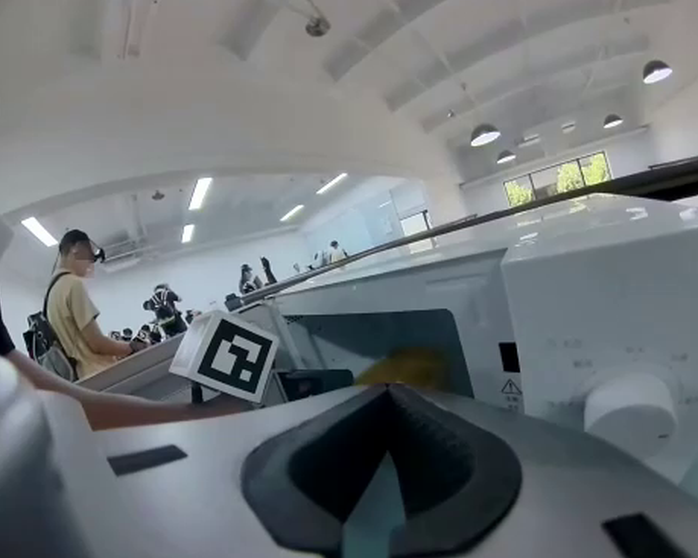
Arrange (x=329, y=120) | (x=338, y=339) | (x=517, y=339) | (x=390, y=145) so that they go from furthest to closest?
(x=390, y=145)
(x=329, y=120)
(x=338, y=339)
(x=517, y=339)

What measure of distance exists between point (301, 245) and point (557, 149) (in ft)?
21.990

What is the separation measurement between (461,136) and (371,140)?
3050 mm

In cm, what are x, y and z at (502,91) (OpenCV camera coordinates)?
(299.4, -389.3, 321.0)

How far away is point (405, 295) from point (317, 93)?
3.731 metres

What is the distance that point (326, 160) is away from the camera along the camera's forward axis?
280.2 cm

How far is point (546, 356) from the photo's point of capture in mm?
71

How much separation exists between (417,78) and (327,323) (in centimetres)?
472.4

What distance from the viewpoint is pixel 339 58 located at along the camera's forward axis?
260.4cm

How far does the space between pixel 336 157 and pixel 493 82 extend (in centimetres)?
374.6

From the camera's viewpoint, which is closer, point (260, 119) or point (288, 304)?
point (288, 304)

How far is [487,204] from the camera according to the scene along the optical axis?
5.045 metres

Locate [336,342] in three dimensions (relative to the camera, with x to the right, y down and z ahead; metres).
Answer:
(-0.025, 0.122, 0.436)

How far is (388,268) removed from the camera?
6.98 inches

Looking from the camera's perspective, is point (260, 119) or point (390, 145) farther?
point (390, 145)

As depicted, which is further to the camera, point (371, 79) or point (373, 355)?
point (371, 79)

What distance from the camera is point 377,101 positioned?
11.952 ft

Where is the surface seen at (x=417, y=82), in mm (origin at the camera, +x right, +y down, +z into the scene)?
(1101, -3563, 3232)

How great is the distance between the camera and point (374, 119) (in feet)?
11.635

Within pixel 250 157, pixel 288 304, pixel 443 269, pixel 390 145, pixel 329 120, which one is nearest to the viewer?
pixel 443 269

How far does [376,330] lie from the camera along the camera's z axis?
495 millimetres

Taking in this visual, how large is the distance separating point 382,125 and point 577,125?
4554mm

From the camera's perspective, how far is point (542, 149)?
381.1 centimetres
